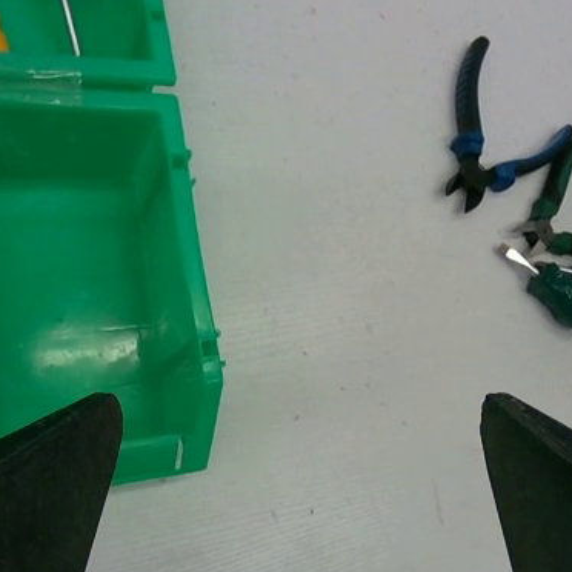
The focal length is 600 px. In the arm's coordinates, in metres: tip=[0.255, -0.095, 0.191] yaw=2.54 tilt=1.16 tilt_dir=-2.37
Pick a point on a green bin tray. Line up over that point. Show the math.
Green bin tray: pixel (188, 291)
Spot straight below the gripper: (175, 440)
Gap right in the picture ≈ -0.004 m
Gap up in the picture ≈ 0.064 m
Picture right, in the arm's axes = (cos(yaw), sin(yaw)) = (cos(2.54), sin(2.54)) = (-0.824, 0.566)
Picture up, in the arm's axes = (-sin(yaw), cos(yaw)) = (-0.566, -0.824)
Move = gap right · picture right + gap up · picture up = -0.004 · (-0.824, 0.566) + 0.064 · (-0.566, -0.824) = (-0.033, -0.055) m
Goal = tip + move = (0.255, -0.095) + (-0.033, -0.055) = (0.222, -0.150) m
Distance to move = √((-0.033)² + (-0.055)²) = 0.064 m
Already lined up (within 0.02 m)? 0.064 ≥ 0.02, so no
